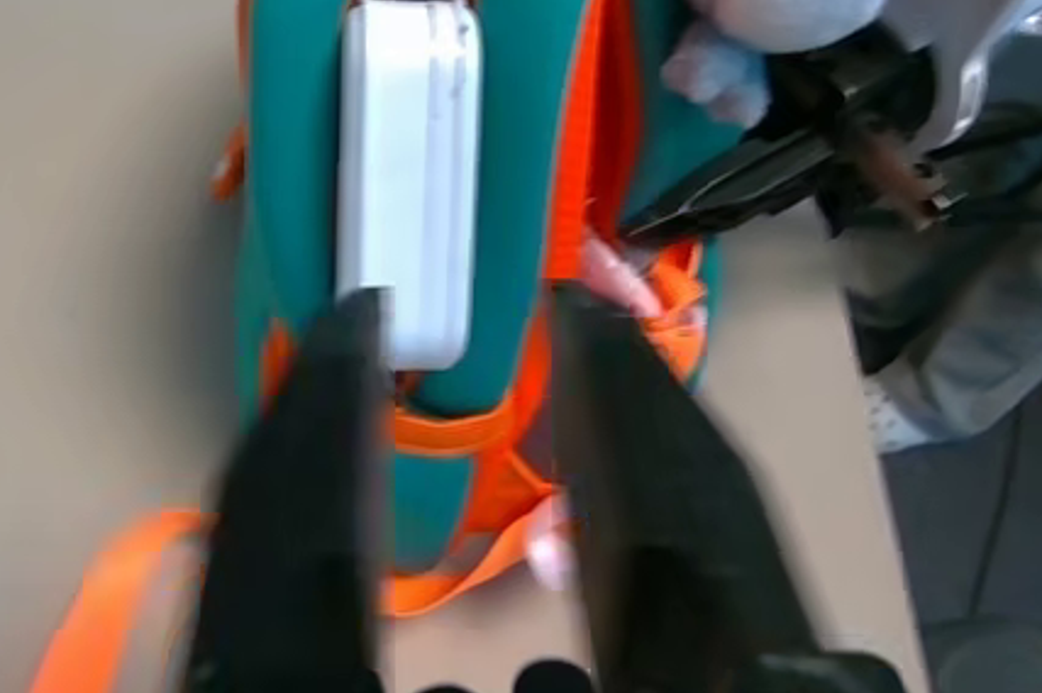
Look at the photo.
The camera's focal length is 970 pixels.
The estimated length of the white slab is 8.6 cm.
To fit around the white slab, the fingers should spread 3.2 cm.
